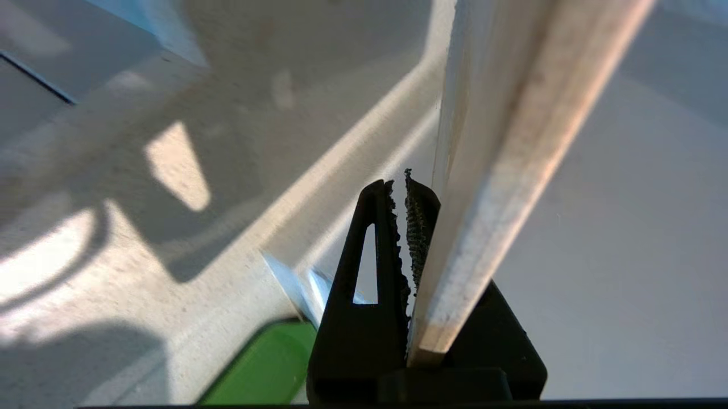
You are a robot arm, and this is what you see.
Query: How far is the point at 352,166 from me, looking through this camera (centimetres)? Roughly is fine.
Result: The z-distance from the camera to the point at 352,166 is 39 cm.
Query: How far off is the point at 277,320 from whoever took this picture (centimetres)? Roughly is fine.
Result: The point at 277,320 has a depth from the camera of 45 cm.
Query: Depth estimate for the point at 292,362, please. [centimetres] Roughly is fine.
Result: The camera is separated from the point at 292,362 by 43 cm.
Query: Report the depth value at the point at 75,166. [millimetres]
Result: The distance from the camera to the point at 75,166 is 176 mm.
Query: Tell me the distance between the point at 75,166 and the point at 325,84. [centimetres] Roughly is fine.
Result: Going straight from the point at 75,166 to the point at 325,84 covers 19 cm.
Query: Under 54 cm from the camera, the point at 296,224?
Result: yes
